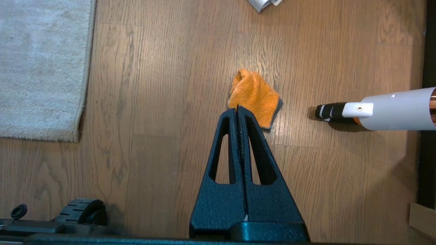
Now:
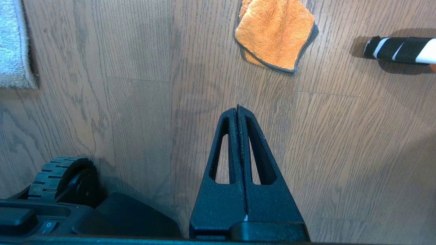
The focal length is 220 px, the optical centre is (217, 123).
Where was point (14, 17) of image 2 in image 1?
[79, 93]
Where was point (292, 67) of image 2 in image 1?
[268, 126]
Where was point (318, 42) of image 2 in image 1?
[285, 110]
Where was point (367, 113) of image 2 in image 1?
[330, 161]
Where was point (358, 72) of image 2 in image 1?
[316, 130]
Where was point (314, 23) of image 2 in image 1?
[279, 98]
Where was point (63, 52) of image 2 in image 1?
[104, 116]
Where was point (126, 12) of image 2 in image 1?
[154, 91]
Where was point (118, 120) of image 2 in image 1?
[135, 169]
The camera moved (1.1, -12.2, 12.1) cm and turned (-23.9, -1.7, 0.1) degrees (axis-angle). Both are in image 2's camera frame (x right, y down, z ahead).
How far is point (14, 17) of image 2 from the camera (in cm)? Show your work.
Same point in image 1: (79, 93)
Lens distortion: small
Corrected for the turn = (79, 93) rotated by (23.9, 1.7, -0.1) degrees = (67, -11)
Shift in x = 67 - 14 = 53 px
Pixels from centre = 67 - 217 = -150 px
Depth = (focal length * move right - pixels from centre * move ahead) / shift = (220 * 1.1 - (-150) * 12.1) / 53 = (242 - (-1815)) / 53 = 2057 / 53 = 38.8 cm
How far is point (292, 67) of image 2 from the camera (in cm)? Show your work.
Same point in image 1: (268, 126)
Lens distortion: small
Corrected for the turn = (268, 126) rotated by (23.9, 1.7, -0.1) degrees = (280, 29)
Shift in y = 29 - 67 = -38 px
Pixels from centre = 29 - 123 = -94 px
Depth = (focal length * move down - pixels from centre * move ahead) / shift = (220 * (-12.2) - (-94) * 12.1) / (-38) = (-2684 - (-1137.4)) / (-38) = -1546.6 / (-38) = 40.7 cm
